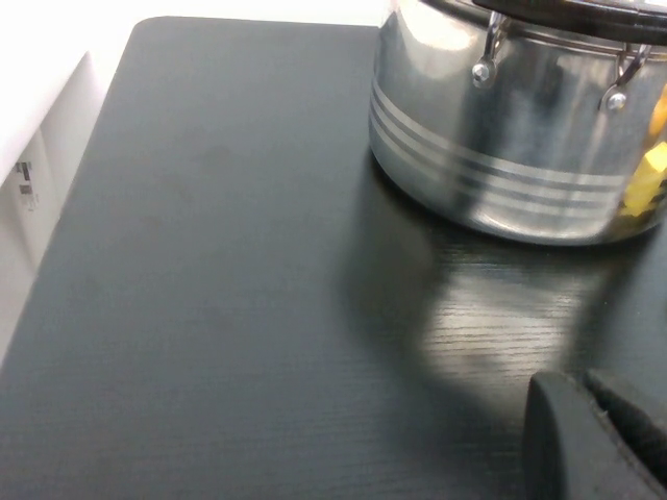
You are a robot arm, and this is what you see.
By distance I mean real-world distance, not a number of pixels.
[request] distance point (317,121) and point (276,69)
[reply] 0.092m
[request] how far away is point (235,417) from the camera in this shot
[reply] 0.260m
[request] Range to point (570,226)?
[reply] 0.350m
